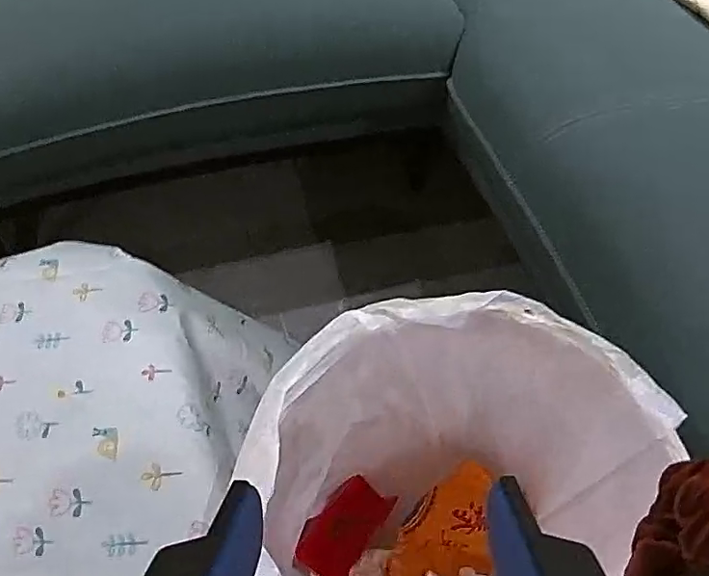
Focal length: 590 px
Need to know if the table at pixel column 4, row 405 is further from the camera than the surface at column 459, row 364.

no

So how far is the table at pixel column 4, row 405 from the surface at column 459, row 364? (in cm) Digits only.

28.3

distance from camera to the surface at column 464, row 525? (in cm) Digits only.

41.7

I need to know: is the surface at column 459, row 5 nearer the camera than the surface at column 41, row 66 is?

no

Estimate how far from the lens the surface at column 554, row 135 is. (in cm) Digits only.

62.1

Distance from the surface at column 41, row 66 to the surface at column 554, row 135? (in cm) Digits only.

61.4

